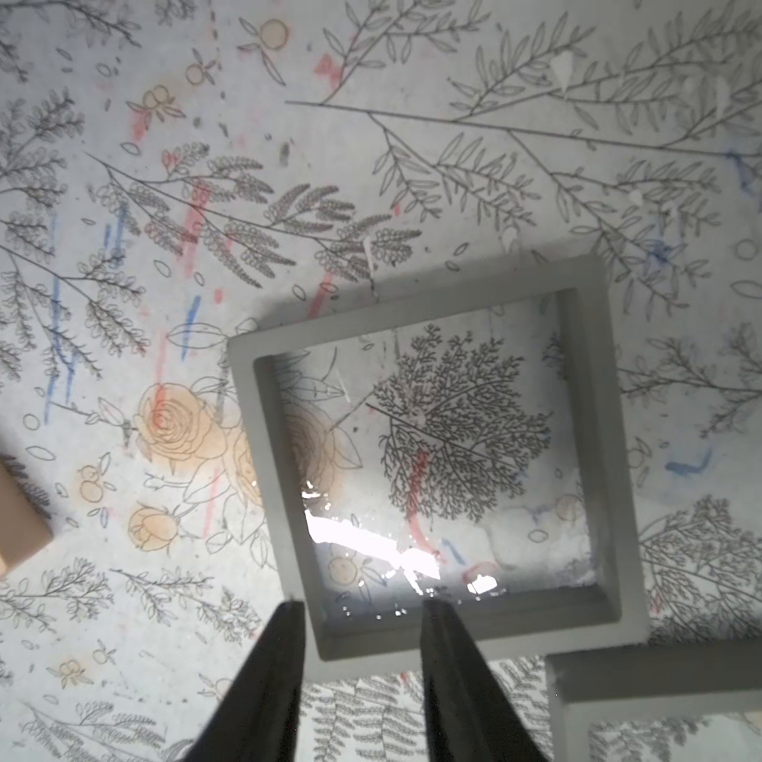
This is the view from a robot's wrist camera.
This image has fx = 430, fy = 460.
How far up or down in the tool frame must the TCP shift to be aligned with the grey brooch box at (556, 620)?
Down 37 millimetres

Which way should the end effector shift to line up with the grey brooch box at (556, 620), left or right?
Right

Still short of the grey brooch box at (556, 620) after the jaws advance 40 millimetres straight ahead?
No

